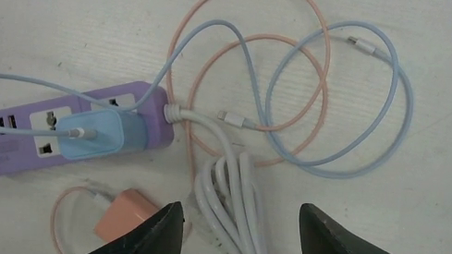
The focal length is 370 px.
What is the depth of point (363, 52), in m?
0.265
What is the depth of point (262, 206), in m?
0.269
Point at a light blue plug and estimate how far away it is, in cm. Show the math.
Location: (122, 132)
Opposite edges: (98, 110), (105, 155)
Size in the image = sqrt((105 - 98)^2 + (155 - 110)^2) = 46 px
Actual size: about 2.8 cm
Depth = focal length * actual size / size in the image = 370 * 2.8 / 46 = 22.5 cm
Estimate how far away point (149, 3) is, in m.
0.279
